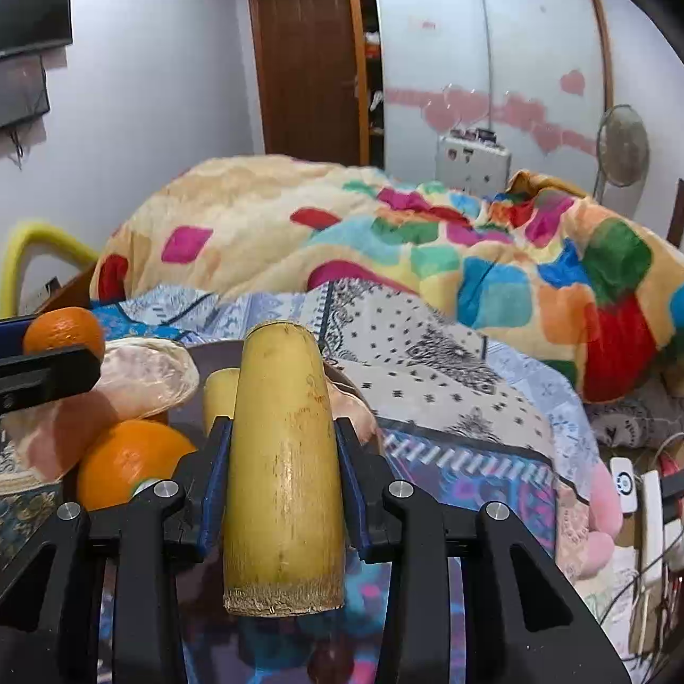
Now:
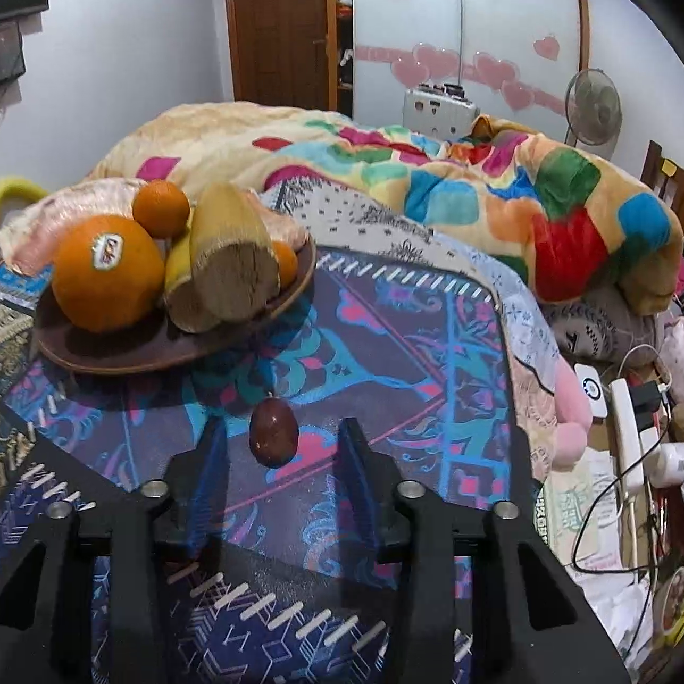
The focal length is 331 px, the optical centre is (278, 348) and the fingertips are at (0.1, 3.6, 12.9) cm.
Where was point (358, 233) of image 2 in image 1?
[425, 400]
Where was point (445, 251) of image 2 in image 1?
[514, 417]
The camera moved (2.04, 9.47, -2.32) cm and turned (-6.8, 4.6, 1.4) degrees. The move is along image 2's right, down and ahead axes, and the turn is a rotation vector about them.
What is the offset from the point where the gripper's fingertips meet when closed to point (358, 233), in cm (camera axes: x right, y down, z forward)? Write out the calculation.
In image 1: (425, 400)
Lens distortion: too large to triangulate
Estimated depth ≈ 23.4 cm
Right of the camera ≈ 6.0 cm
Down from the camera ≈ -8.7 cm
Offset = (right, down, depth) - fingertips = (6.0, -8.7, 23.4) - (0.1, 3.6, 12.9) = (5.9, -12.3, 10.5) cm
Between the fingers? no
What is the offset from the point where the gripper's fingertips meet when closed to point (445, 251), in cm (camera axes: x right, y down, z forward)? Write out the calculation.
In image 1: (514, 417)
Lens distortion: too large to triangulate
Estimated depth ≈ 22.0 cm
Right of the camera ≈ 12.7 cm
Down from the camera ≈ -7.3 cm
Offset = (right, down, depth) - fingertips = (12.7, -7.3, 22.0) - (0.1, 3.6, 12.9) = (12.6, -10.9, 9.1) cm
Between the fingers? no
